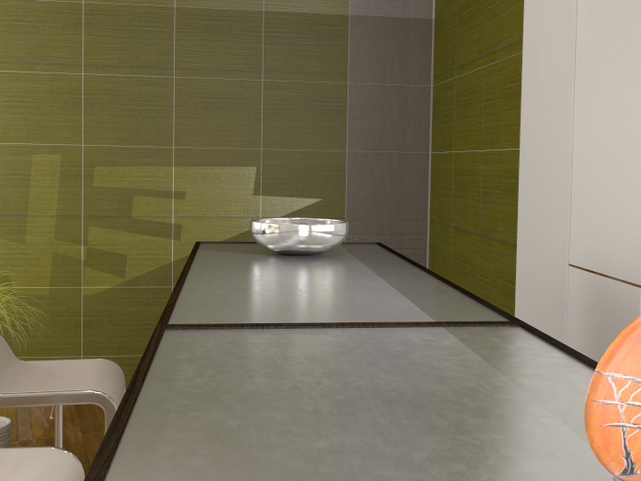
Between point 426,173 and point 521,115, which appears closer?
point 521,115

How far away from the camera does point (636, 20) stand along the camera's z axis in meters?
2.42

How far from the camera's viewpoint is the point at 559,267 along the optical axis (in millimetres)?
3004

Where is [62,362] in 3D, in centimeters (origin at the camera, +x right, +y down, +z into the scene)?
(-85, 40, 272)

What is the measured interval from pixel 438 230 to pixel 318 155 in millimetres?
863

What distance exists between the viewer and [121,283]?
4848mm

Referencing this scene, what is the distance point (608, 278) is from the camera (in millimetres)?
2615

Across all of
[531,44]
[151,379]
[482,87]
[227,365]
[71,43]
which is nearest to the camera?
[151,379]

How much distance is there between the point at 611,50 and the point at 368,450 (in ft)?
7.05

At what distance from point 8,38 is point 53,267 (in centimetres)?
135

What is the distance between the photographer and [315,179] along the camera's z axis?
16.1 ft

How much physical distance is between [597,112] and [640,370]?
2.23m

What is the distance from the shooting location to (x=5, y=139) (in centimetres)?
470

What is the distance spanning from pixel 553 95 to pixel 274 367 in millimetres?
2263

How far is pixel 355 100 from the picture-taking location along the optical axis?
4.89 metres

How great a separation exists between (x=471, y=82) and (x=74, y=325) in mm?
2698

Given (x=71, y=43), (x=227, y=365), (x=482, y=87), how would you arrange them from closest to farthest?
1. (x=227, y=365)
2. (x=482, y=87)
3. (x=71, y=43)

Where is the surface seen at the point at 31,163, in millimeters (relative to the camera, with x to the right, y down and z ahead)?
(-1682, -450, 4725)

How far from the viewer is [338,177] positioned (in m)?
4.92

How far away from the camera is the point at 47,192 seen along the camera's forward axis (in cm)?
475

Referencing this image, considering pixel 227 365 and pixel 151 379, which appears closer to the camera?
pixel 151 379

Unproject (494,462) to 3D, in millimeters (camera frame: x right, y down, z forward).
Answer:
(171, 217, 790)
